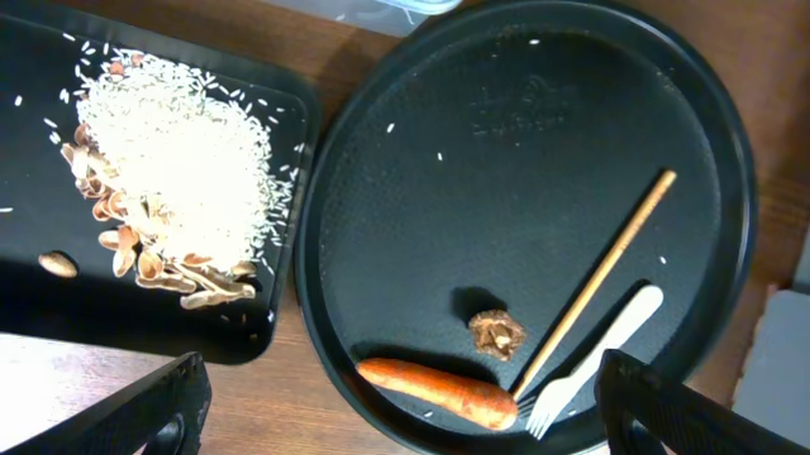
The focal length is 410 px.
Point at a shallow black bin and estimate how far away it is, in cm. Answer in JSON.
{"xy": [37, 272], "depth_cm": 27.1}
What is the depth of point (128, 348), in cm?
25.5
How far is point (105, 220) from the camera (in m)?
0.273
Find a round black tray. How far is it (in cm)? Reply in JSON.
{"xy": [709, 152], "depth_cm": 33.3}
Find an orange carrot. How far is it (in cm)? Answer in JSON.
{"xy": [437, 389], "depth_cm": 31.0}
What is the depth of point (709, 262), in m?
0.353
